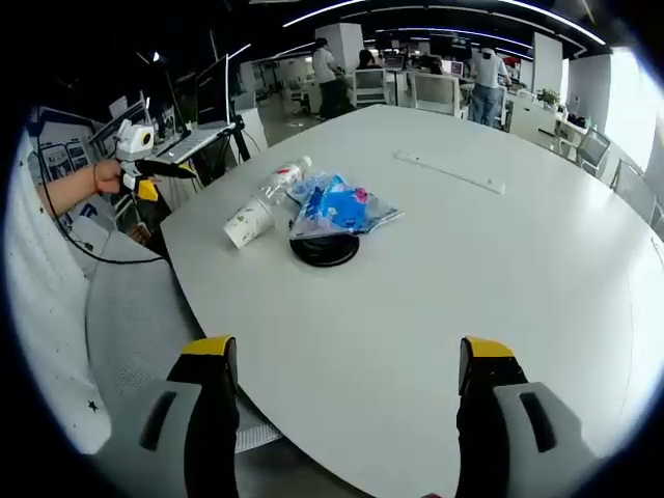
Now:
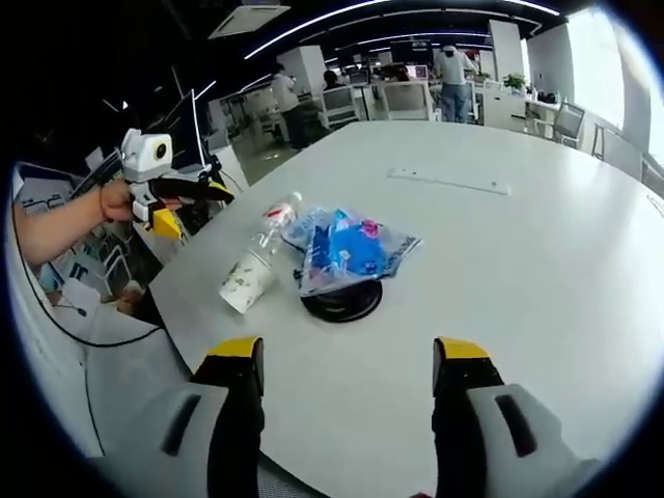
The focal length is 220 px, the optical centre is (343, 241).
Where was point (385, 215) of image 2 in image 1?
[380, 188]
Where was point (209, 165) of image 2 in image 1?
[233, 123]
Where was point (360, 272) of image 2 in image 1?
[340, 225]
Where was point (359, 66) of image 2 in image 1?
[396, 52]
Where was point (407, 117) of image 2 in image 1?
[433, 109]
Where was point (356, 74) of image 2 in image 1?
[392, 58]
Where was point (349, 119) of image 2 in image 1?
[376, 101]
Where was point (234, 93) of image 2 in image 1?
[268, 58]
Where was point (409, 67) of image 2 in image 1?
[444, 62]
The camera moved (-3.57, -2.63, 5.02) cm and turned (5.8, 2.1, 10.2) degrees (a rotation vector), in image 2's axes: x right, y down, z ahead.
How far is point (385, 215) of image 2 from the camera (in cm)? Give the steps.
In image 1: (380, 188)
Lens distortion: small
Without the rotation = (380, 188) rotated by (-5.8, -2.1, -10.2) degrees = (363, 206)
Parallax in x = 363 - 385 = -22 px
Pixels from centre = 363 - 343 = 20 px
Depth = (focal length * move right - pixels from centre * move ahead) / parallax = (220 * (-3.57) - 20 * 5.02) / (-22) = (-785.4 - 100.4) / (-22) = -885.8 / (-22) = 40.3 cm
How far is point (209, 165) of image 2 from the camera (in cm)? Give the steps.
In image 1: (233, 123)
Lens distortion: too large to triangulate
Depth ≈ 51.8 cm
